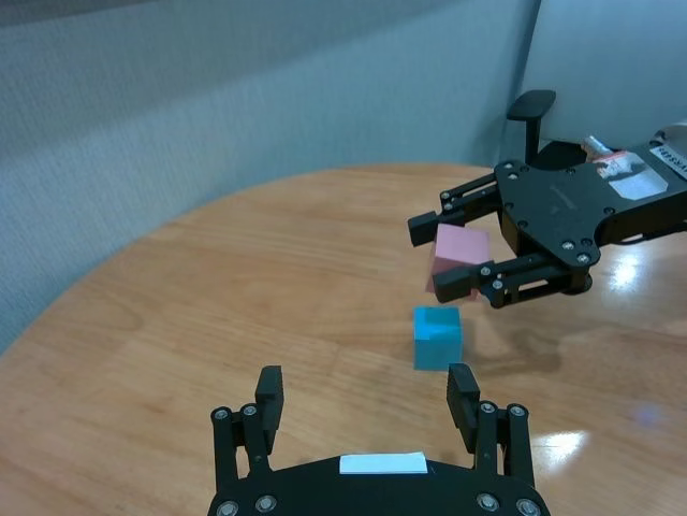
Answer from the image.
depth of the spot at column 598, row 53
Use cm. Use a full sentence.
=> The spot at column 598, row 53 sits 107.3 cm from the camera.
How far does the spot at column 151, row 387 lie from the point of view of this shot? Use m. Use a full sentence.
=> The distance between the lens and the spot at column 151, row 387 is 0.294 m.
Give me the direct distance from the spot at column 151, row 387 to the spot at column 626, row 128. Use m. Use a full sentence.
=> The vector from the spot at column 151, row 387 to the spot at column 626, row 128 has a length of 1.319 m.
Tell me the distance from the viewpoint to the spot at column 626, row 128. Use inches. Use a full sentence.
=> Looking through the camera, the spot at column 626, row 128 is about 44.6 in away.
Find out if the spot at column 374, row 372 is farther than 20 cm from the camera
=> yes
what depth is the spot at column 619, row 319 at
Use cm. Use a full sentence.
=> The estimated depth of the spot at column 619, row 319 from the camera is 29.7 cm.
